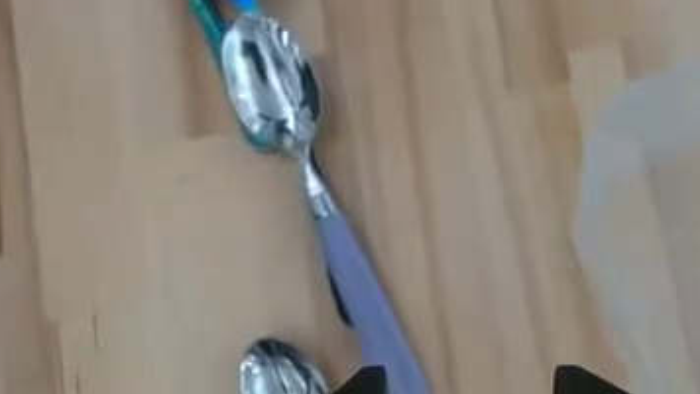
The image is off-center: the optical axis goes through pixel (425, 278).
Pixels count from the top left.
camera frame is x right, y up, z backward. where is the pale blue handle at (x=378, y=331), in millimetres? [-16, -21, -247]
